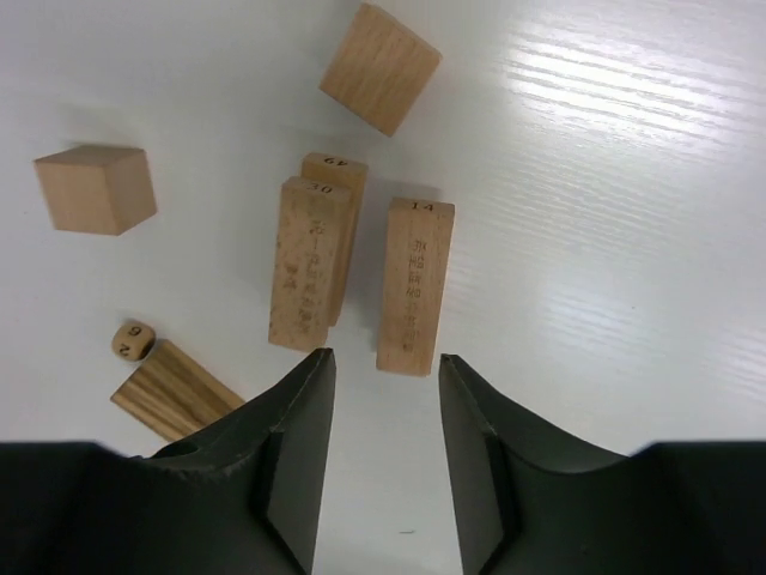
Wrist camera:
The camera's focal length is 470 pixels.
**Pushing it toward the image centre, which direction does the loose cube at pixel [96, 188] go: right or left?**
right

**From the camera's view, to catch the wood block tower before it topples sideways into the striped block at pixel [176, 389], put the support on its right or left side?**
left

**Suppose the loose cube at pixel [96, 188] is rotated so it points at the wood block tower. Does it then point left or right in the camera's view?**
right

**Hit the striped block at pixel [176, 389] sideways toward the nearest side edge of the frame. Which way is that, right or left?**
left

